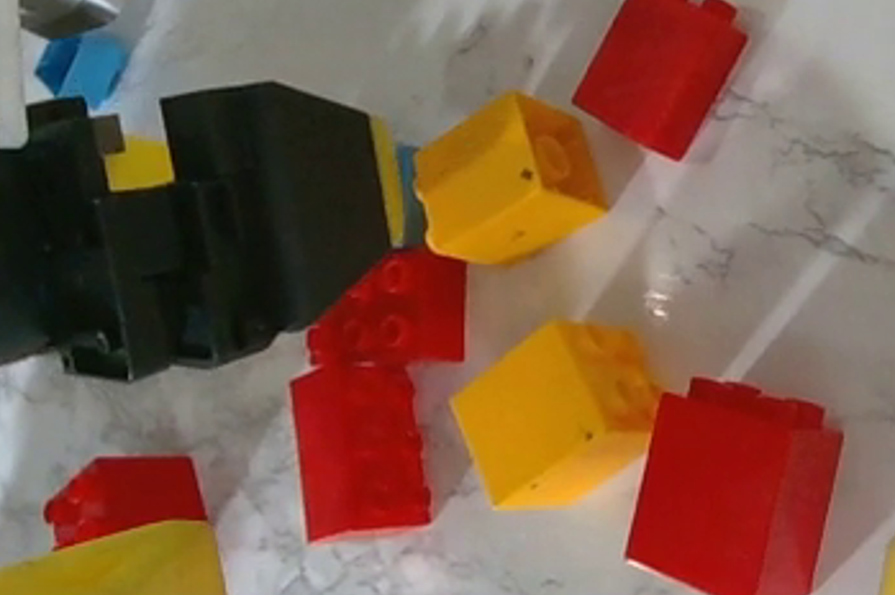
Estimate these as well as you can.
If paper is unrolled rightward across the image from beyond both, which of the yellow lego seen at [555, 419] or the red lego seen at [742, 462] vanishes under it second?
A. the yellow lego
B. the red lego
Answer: B
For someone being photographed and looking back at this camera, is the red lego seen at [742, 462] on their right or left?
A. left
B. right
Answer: A
